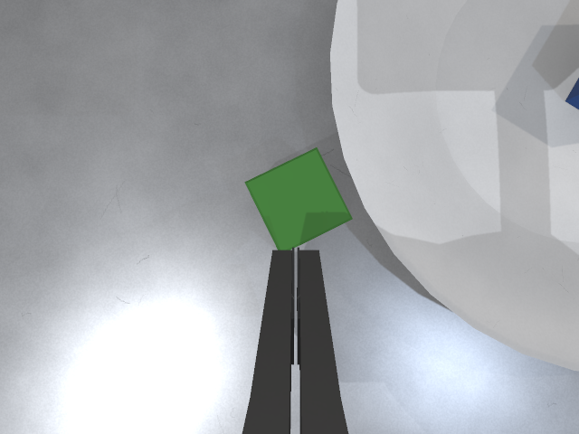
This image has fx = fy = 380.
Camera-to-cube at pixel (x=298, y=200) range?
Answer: 13.3cm
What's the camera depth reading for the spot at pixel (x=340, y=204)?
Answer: 13.3cm
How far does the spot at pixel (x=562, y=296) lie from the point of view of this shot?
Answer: 14.9cm
